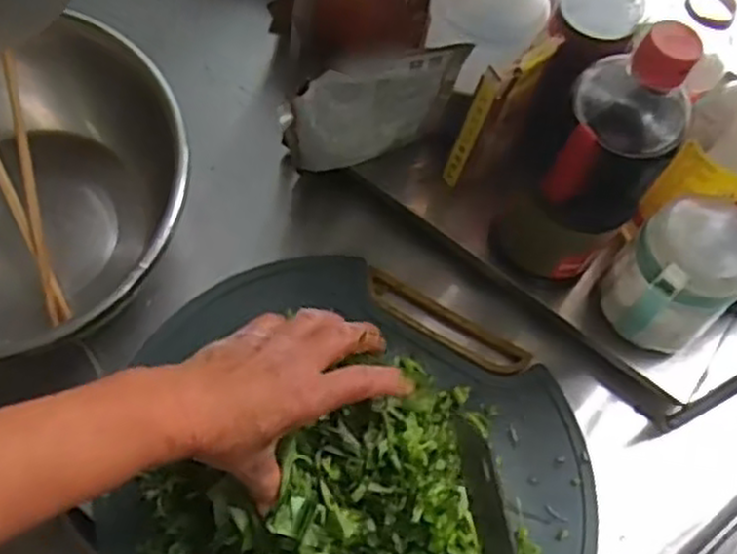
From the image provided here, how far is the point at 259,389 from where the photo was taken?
0.416 metres

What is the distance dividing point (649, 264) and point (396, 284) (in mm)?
202

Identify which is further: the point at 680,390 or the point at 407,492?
the point at 680,390

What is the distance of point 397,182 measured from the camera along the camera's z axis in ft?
2.172

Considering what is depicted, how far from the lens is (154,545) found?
1.725 ft

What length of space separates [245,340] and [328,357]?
5.2 centimetres

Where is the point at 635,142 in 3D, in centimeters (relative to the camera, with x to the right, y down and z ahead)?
(16.9, -8.5, 47.6)

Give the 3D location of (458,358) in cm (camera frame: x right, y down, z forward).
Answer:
(7.2, 6.5, 60.5)

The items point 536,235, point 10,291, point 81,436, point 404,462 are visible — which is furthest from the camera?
point 10,291

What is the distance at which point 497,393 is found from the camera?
23.20 inches

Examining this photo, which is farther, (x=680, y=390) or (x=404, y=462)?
(x=680, y=390)

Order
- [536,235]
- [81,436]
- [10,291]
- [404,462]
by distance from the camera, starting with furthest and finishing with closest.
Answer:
[10,291], [536,235], [404,462], [81,436]

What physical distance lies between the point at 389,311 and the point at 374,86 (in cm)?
18.1

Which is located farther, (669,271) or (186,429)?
(669,271)

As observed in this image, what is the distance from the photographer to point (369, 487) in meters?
0.473

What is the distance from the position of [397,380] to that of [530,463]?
16.1 cm

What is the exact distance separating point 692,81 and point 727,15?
0.159 feet

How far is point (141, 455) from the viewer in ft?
1.224

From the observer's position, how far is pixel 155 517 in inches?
20.95

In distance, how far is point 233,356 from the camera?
44.7 centimetres

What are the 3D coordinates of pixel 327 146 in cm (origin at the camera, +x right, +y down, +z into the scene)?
(-3.2, -10.1, 58.2)

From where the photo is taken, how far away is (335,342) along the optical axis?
466 millimetres

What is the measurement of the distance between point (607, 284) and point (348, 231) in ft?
0.905
